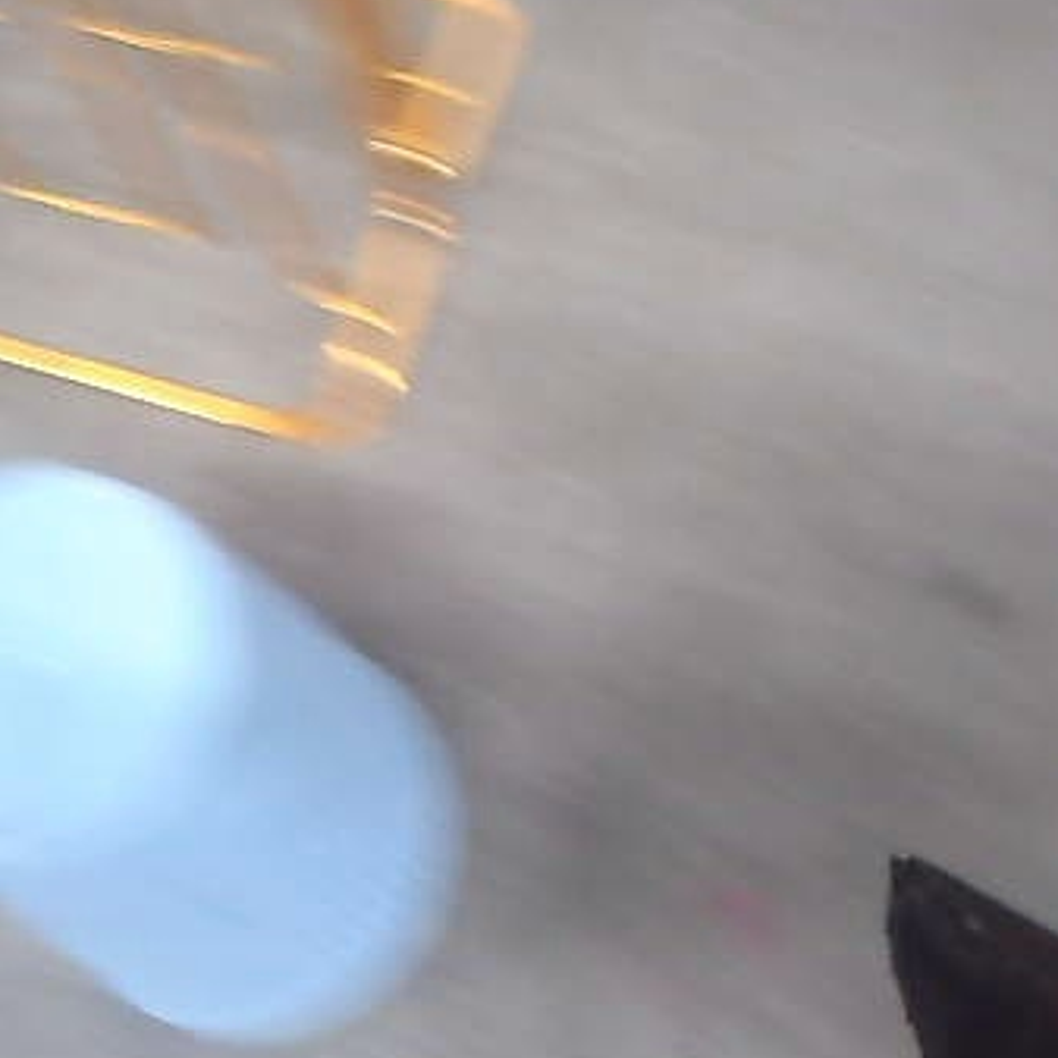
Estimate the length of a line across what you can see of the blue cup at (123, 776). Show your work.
Actual size: about 6.1 cm
Edges: (22, 916), (268, 578)
Size in pixels = sqrt((268 - 22)^2 + (916 - 578)^2) = 418 px
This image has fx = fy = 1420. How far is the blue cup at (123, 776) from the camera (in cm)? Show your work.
Distance = focal length * actual size / size in pixels = 1420 * 6.1 / 418 = 20.7 cm
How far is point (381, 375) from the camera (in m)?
0.33
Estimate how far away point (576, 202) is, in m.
0.34
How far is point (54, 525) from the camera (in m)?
0.20
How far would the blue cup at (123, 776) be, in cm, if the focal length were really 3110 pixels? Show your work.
Distance = focal length * actual size / size in pixels = 3110 * 6.1 / 418 = 45.4 cm
